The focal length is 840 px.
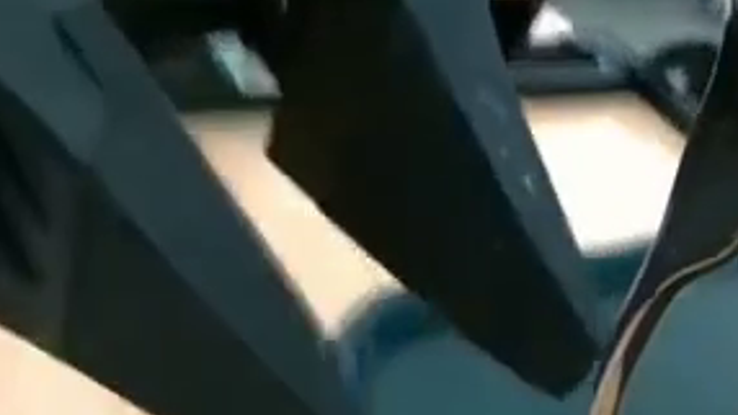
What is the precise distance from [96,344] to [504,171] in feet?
0.150

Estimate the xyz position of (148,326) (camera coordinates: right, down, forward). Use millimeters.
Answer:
(-19, 11, 77)

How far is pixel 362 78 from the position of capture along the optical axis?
0.105 meters

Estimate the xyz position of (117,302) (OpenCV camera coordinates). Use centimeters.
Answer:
(-2.2, 0.9, 7.7)

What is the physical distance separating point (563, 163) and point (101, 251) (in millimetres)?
507

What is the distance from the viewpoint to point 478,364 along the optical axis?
1.259 ft

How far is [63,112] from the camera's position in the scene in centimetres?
7.3

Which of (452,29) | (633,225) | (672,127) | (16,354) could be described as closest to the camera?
(452,29)

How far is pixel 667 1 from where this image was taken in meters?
3.439

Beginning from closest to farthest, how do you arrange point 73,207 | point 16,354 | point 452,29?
point 73,207 → point 452,29 → point 16,354

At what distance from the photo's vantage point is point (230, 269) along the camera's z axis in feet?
0.261

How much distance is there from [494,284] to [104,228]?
4.5 cm

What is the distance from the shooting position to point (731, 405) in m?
0.377

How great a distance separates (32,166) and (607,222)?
0.463 m

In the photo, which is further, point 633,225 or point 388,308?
point 633,225

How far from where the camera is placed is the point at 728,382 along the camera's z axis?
0.391 metres

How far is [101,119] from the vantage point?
7.6 centimetres

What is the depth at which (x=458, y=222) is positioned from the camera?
0.099m

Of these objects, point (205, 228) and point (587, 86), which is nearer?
point (205, 228)

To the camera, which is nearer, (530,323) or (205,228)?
(205,228)

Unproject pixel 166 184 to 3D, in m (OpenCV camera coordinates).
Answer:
(-0.017, -0.002, 0.078)
